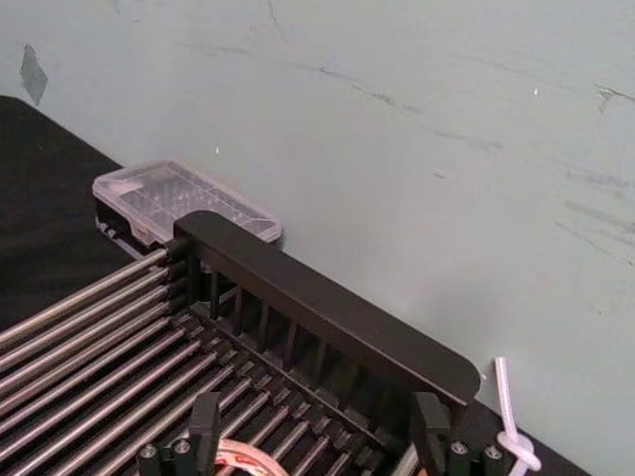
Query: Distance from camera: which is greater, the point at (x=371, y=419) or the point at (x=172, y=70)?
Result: the point at (x=172, y=70)
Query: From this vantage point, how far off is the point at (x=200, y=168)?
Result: 18.2 in
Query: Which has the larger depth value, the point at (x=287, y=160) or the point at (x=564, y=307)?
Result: the point at (x=287, y=160)
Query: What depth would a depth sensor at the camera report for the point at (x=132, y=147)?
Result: 20.5 in
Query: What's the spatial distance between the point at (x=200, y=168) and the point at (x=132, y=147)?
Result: 4.4 in
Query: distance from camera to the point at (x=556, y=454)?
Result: 12.6 in
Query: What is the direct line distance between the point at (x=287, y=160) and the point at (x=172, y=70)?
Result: 5.8 in
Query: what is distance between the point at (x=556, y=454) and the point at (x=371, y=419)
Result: 5.3 in
